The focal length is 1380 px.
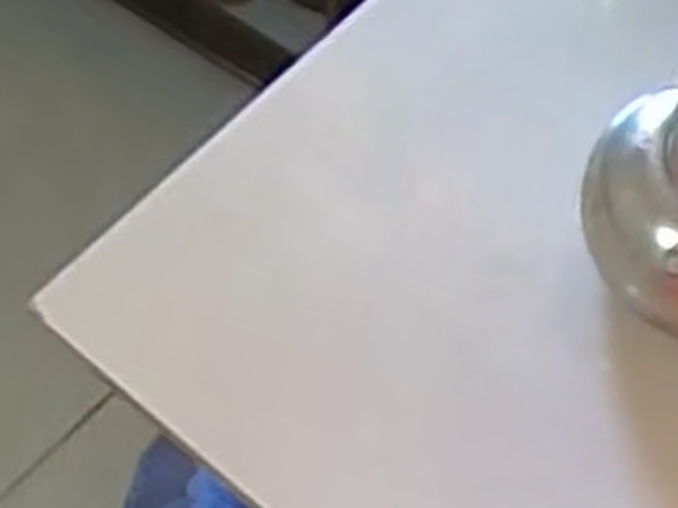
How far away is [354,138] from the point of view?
2.870ft

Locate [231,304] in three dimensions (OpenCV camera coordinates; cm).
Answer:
(-6.3, 3.0, 82.3)

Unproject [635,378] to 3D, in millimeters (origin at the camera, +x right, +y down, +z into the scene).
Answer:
(149, 62, 685)

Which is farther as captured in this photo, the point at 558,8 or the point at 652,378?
the point at 558,8

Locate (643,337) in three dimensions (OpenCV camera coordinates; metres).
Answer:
(0.153, 0.042, 0.688)

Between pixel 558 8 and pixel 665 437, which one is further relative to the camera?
pixel 558 8

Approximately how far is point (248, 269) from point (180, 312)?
0.222 feet

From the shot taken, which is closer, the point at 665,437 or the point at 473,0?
the point at 665,437

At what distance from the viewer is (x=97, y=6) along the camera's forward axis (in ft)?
6.54

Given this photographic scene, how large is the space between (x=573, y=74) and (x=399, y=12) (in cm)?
18.6

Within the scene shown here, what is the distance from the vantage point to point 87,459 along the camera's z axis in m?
1.47

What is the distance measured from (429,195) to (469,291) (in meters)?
0.07

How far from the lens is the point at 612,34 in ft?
3.33

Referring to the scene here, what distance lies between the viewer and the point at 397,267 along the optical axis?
94.1cm

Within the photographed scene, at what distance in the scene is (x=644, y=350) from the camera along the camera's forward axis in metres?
0.69

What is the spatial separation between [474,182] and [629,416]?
32.1 cm

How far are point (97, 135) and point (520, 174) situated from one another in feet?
3.72

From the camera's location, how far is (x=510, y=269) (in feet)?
3.30

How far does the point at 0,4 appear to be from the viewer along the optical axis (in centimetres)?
184.7

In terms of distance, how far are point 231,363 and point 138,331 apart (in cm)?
5.6

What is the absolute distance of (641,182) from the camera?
2.222 feet
